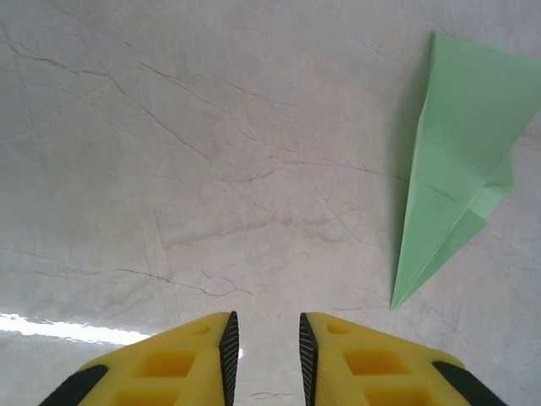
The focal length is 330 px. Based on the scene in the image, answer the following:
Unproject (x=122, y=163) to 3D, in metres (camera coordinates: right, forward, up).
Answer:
(-0.068, 0.157, 0.019)

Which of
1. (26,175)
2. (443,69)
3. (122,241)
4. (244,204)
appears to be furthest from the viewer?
(443,69)

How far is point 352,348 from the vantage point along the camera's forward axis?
0.224ft

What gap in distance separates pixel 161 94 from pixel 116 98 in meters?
0.021

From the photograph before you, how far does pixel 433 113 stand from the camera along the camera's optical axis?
0.258m

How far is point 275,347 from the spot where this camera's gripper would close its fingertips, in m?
0.131

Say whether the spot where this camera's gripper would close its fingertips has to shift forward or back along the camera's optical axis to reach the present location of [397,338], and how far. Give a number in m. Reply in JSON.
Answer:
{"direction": "back", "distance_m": 0.020}

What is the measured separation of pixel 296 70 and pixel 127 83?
0.096m

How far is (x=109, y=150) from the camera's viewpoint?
154 millimetres

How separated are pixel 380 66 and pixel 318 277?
150 millimetres

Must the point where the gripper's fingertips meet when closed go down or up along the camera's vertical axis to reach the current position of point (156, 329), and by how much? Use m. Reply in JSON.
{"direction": "down", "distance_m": 0.031}

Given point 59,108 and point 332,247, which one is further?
point 332,247

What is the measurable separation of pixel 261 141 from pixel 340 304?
5.02 inches

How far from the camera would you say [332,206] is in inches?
8.69

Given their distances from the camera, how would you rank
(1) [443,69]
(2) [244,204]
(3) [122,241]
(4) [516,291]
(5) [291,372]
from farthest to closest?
1. (4) [516,291]
2. (1) [443,69]
3. (5) [291,372]
4. (2) [244,204]
5. (3) [122,241]

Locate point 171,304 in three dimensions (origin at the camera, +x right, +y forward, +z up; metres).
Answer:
(-0.050, 0.176, -0.054)

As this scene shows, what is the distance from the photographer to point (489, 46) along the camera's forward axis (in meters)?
0.279

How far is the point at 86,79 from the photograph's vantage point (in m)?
0.147

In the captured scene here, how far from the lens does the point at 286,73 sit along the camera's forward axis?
194mm

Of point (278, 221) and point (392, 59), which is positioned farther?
point (392, 59)

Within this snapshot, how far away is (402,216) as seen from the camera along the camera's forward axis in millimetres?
254

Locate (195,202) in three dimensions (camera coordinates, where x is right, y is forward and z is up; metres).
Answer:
(-0.037, 0.176, 0.001)

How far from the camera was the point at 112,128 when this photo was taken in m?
0.154

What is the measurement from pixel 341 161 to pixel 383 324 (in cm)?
13.4

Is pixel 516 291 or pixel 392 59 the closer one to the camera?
pixel 392 59

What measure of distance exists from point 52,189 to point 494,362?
42.7cm

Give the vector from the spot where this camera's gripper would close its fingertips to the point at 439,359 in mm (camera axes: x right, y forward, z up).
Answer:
(33, -30, 5)
